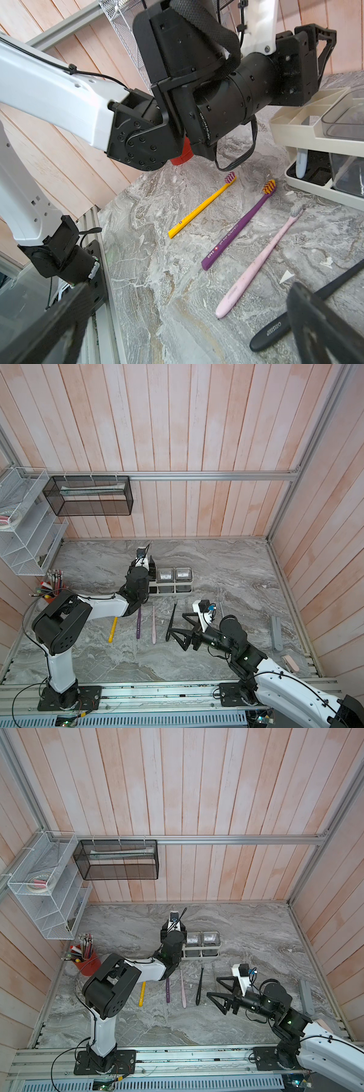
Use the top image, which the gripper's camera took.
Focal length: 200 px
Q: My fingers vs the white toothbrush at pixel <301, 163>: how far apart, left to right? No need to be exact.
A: right 7 in
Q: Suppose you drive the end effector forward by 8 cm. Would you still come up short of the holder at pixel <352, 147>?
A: yes
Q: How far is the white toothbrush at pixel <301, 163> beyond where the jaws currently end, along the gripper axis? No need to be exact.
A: 9 in
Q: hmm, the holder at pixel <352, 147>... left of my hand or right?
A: right
